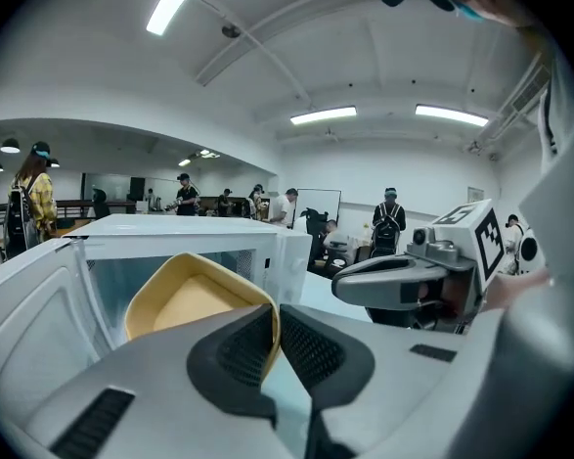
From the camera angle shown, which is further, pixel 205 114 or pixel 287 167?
pixel 287 167

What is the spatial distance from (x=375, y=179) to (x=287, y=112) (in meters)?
2.452

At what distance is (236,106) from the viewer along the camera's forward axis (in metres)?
2.638

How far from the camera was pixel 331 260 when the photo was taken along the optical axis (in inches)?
74.27

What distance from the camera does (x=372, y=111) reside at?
229.3 cm

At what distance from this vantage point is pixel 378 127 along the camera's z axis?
8.547 ft

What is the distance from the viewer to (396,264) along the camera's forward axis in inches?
5.83

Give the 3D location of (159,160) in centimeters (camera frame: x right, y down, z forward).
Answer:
(-377.4, -210.1, 333.0)

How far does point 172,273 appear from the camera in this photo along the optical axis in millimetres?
147

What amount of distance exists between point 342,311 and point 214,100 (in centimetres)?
373.9

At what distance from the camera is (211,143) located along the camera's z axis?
2.459m

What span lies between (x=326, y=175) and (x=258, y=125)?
2.129 m

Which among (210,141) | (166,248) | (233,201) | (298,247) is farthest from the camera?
(233,201)

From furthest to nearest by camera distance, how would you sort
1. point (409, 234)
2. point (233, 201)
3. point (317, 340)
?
point (233, 201) → point (409, 234) → point (317, 340)

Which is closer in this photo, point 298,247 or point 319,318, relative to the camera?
point 319,318

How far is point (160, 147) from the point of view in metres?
3.272

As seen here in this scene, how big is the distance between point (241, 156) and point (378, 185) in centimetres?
318.5

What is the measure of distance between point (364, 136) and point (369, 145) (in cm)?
23.6

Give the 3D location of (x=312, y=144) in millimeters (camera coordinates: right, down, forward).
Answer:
(709, -2306, 3696)

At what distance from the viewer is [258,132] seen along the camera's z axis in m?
3.332

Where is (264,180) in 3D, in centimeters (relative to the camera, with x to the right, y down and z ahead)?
(-64.3, -142.9, 415.3)

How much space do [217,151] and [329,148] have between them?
267.2 centimetres

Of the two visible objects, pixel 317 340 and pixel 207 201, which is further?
pixel 207 201
